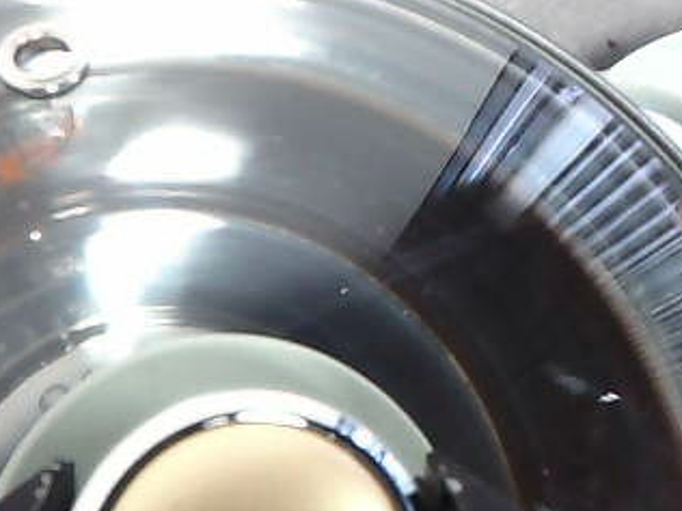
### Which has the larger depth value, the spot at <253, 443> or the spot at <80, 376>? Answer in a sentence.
Comparing how far the spot at <253, 443> and the spot at <80, 376> are from the camera, the farther is the spot at <80, 376>.

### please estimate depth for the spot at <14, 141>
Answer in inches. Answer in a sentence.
The depth of the spot at <14, 141> is 6.8 inches.

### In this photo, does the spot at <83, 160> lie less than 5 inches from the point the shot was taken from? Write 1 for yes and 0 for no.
0

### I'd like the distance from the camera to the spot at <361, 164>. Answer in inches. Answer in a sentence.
The depth of the spot at <361, 164> is 7.3 inches.

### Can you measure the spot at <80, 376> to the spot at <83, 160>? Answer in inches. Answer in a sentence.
The spot at <80, 376> and the spot at <83, 160> sit about 1.6 inches from each other.

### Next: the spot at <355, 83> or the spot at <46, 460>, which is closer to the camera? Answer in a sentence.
The spot at <355, 83> and the spot at <46, 460> differ in depth, and the closer of them is the spot at <46, 460>.

